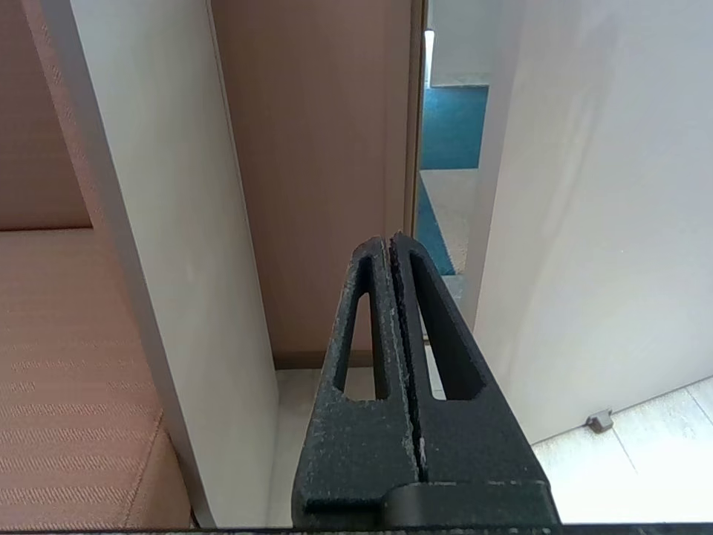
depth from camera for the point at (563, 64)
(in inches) 23.3 in.
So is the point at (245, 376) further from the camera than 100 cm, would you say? No.
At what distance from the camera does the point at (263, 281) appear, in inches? 39.0 in.
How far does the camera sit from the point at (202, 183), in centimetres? 63.9 cm.
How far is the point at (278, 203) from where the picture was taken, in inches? 36.1 in.
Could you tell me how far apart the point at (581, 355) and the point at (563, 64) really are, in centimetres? 52.0 cm.
